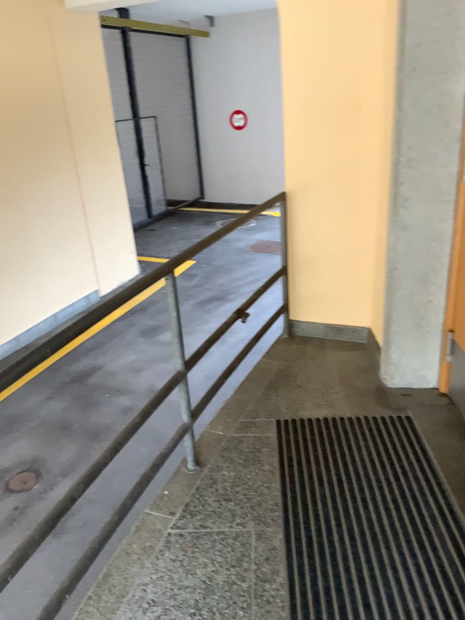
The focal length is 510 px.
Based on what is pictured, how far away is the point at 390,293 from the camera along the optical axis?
101 inches

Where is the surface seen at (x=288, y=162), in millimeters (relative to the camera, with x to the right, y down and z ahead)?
(329, -818, 2984)

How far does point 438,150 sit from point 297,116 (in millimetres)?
938

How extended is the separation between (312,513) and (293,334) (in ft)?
5.06

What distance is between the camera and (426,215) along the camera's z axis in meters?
2.30

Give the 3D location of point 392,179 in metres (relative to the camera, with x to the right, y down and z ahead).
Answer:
(0.75, -0.58, 2.39)

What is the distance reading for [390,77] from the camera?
2.60 metres

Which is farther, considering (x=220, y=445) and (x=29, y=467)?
(x=29, y=467)

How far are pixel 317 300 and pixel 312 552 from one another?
5.74 feet

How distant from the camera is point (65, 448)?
3.83 m

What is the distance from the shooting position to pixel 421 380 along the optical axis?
2.64m

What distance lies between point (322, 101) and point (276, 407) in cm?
165

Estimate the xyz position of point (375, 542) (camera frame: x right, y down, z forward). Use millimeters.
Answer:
(502, 835, 1795)

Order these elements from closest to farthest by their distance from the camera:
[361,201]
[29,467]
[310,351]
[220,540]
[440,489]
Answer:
[220,540]
[440,489]
[361,201]
[310,351]
[29,467]

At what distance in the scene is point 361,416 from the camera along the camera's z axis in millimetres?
2484

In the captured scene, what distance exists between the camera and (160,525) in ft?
6.36

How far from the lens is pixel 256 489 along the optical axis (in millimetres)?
2078

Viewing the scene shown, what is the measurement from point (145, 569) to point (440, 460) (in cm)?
126

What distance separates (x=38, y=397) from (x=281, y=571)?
3.40 m

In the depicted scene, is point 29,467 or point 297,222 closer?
point 297,222

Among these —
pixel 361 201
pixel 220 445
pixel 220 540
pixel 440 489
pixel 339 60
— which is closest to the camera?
pixel 220 540

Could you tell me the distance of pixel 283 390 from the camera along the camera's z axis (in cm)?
276

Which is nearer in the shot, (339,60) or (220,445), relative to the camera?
(220,445)
